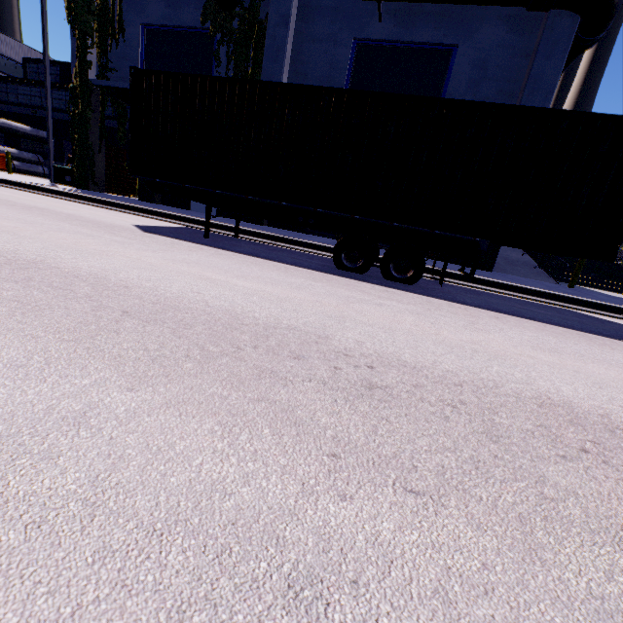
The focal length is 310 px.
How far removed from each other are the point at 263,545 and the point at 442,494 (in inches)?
29.5

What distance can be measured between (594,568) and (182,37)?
65.0 feet

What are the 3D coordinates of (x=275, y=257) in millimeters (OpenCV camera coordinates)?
(-805, -1224, 7059)

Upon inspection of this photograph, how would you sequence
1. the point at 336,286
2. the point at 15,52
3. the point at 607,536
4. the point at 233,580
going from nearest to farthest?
the point at 233,580 → the point at 607,536 → the point at 336,286 → the point at 15,52

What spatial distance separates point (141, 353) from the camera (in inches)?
74.6

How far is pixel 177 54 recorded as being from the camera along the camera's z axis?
14.3m

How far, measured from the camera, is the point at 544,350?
3.65 m

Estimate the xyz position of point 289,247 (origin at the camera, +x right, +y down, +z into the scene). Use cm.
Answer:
(-67, -194, 949)

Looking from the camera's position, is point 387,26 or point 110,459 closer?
point 110,459

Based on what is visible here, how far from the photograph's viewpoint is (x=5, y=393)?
4.46ft

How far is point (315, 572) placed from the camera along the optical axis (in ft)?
2.95

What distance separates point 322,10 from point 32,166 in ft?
93.9

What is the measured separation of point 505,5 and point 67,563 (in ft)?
51.3

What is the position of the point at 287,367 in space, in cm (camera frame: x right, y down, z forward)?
(-16, 37, 207)

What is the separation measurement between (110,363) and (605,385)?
403 centimetres

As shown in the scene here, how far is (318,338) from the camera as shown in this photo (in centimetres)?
270

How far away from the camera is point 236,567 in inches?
34.4

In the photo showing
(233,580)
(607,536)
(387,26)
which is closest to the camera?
(233,580)

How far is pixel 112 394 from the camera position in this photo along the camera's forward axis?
148 centimetres

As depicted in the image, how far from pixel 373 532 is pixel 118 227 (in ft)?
26.2

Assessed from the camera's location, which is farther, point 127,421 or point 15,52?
point 15,52

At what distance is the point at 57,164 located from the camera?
2800cm

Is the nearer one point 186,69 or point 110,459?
point 110,459
